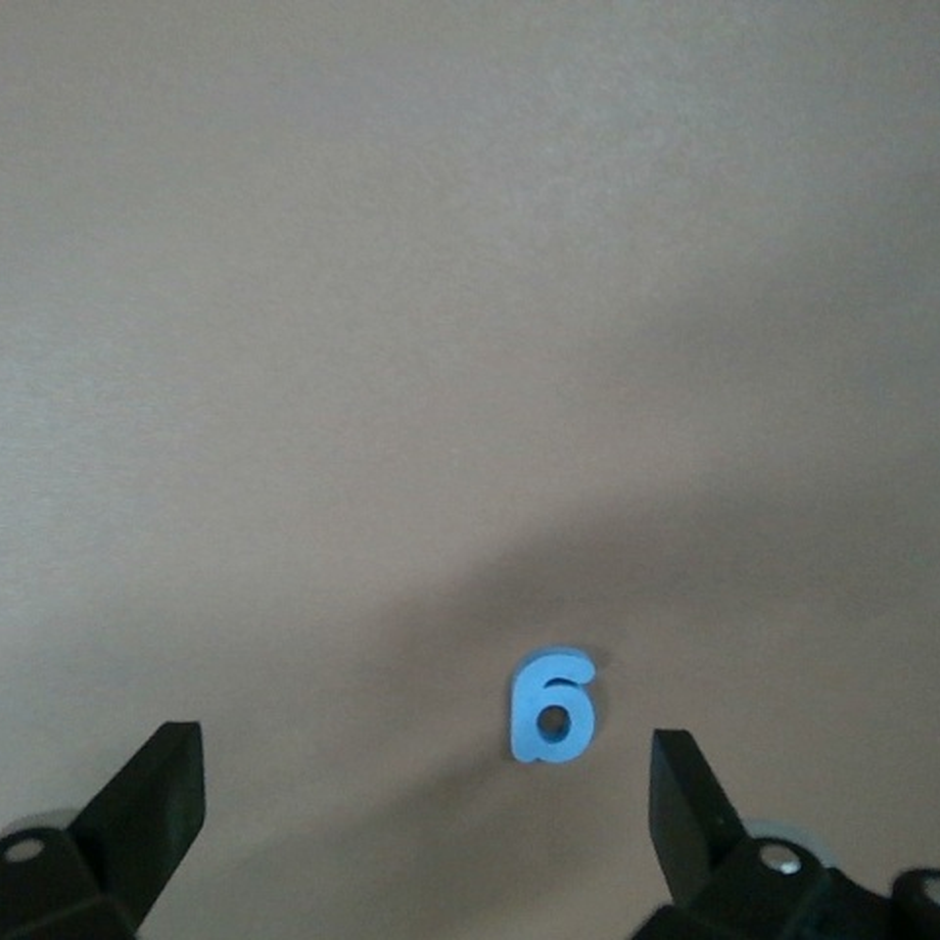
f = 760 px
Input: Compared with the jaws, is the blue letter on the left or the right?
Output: right
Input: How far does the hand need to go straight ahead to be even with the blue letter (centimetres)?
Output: 5.9
